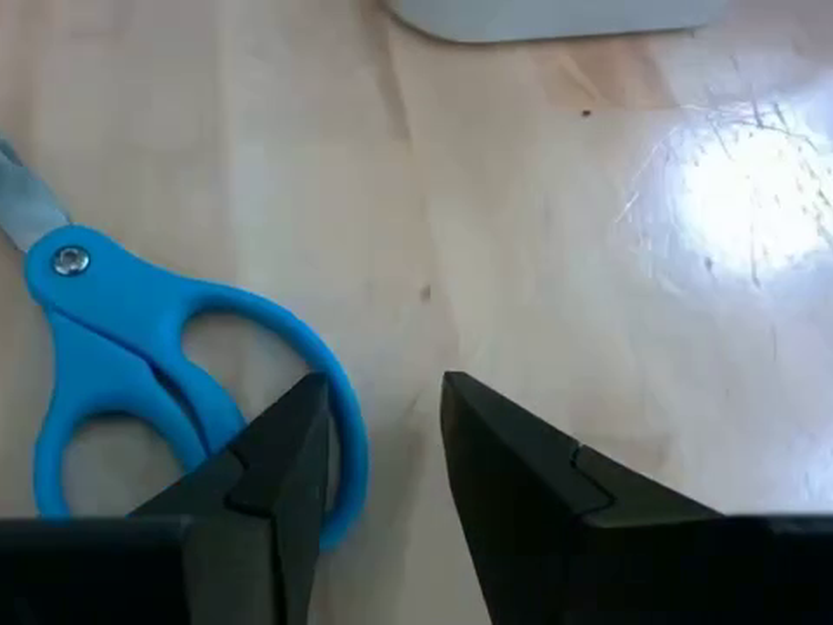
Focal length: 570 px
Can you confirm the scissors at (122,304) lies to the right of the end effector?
no
